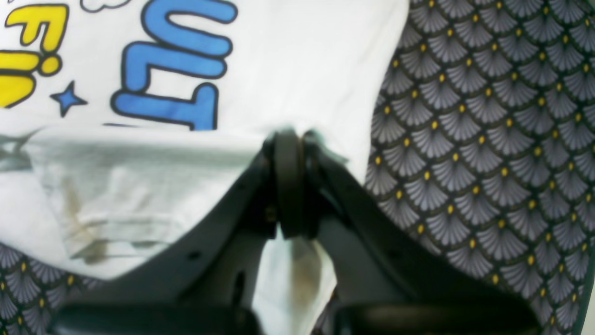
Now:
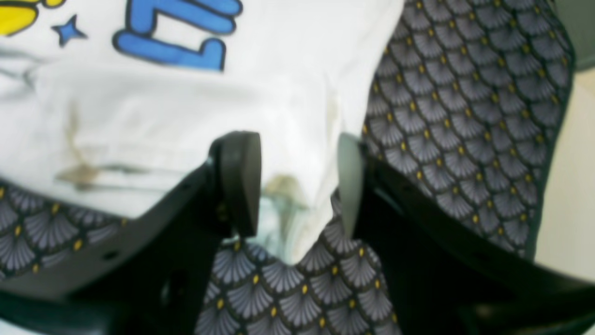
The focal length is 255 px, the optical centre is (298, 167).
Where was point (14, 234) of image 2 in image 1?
[39, 306]
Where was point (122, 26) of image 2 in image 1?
[119, 86]
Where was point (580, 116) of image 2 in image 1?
out of view
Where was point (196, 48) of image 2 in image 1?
[189, 97]
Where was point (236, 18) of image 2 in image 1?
[226, 58]
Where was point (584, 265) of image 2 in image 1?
out of view
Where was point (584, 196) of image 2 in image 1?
out of view
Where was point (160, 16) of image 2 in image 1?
[153, 70]
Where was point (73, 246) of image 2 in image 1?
hidden
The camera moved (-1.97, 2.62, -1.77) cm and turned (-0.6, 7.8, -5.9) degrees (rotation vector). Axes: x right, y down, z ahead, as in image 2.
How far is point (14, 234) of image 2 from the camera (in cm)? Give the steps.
Same point in image 1: (39, 306)
Lens distortion: too large to triangulate
Depth by eye: about 15.0 cm
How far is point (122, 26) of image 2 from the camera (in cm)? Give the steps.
Same point in image 1: (119, 86)
Lens distortion: small
Without the rotation = (119, 86) rotated by (0.6, -7.8, 5.9) degrees = (72, 52)
Shift in x = 72 - 122 = -50 px
Pixels from centre = 72 - 298 = -226 px
Depth = (focal length * move right - pixels from centre * move ahead) / shift = (255 * (-1.97) - (-226) * (-1.77)) / (-50) = (-502.35 - 400.02) / (-50) = -902.37 / (-50) = 18.0 cm
